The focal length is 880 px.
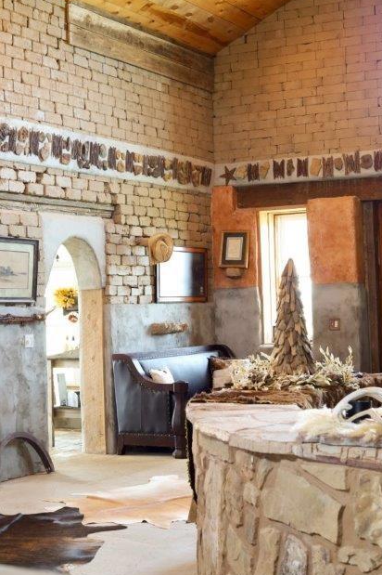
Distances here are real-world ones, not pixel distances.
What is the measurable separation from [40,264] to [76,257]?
36.7 inches

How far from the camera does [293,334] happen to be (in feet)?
19.8

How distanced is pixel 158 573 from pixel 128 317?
468cm

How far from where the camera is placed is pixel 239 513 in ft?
11.2

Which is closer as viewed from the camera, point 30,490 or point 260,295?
point 30,490

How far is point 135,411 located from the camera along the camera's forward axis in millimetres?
8961

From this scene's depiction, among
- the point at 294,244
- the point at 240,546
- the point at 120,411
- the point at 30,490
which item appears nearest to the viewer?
the point at 240,546

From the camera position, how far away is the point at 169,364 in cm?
944

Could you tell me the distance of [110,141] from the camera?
30.0 ft

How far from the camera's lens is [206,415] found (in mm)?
4165

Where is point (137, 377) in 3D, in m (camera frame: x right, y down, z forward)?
(-0.54, 0.91, 8.90)

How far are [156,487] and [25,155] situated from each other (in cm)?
318

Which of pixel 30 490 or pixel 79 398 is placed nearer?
pixel 30 490

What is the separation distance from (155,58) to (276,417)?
6.74 metres

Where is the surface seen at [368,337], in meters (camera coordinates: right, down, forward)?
(2.04, 0.57, 10.04)

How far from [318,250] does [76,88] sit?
3354 mm

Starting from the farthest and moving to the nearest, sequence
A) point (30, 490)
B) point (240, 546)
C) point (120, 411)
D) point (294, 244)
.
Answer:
point (294, 244), point (120, 411), point (30, 490), point (240, 546)

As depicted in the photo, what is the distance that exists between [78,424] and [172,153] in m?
3.63

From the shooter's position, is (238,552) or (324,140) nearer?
(238,552)

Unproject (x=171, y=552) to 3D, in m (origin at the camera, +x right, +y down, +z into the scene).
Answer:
(-0.12, 1.58, 5.29)

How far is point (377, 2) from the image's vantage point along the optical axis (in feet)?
32.7

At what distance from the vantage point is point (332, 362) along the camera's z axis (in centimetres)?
607

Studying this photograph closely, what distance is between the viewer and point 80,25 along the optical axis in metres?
8.75
